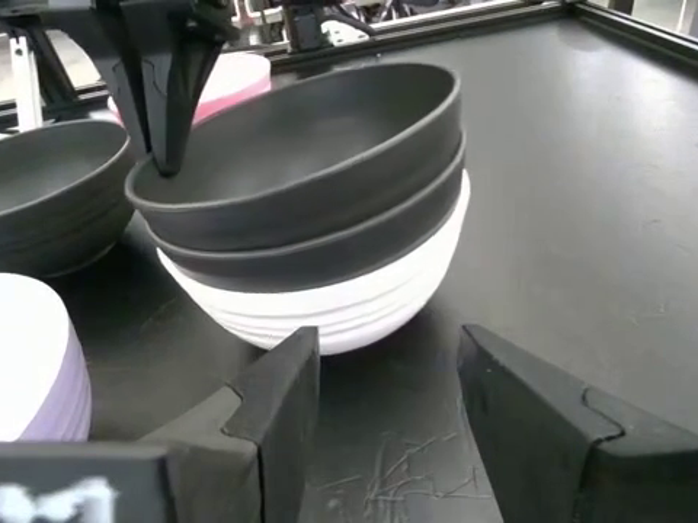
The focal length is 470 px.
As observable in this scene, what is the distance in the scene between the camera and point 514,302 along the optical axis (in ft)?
0.847

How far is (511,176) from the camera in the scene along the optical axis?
0.359 meters

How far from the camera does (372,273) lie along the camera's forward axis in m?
0.177

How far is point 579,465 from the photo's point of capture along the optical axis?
0.199ft

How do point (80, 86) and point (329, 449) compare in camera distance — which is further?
point (80, 86)

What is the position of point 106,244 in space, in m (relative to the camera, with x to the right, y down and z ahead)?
(-0.175, -0.012, 0.336)

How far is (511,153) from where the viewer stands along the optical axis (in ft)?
1.270

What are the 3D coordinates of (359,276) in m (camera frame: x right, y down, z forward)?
(0.004, 0.006, 0.176)

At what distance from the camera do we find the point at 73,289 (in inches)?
13.09

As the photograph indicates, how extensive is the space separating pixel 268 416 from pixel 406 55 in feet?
2.153

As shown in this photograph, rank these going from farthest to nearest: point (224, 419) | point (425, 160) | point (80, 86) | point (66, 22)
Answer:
1. point (80, 86)
2. point (66, 22)
3. point (425, 160)
4. point (224, 419)

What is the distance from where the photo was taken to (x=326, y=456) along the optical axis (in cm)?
20.5

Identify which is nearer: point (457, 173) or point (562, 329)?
point (457, 173)

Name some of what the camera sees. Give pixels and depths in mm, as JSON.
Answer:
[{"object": "top black bowl", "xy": [313, 138], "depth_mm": 290}, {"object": "white plastic bowl", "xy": [341, 307], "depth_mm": 182}]

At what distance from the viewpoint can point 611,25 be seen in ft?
1.900

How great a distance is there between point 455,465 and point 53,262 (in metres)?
0.280

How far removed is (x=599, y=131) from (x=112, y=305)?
15.75 inches

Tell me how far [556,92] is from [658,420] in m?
0.475
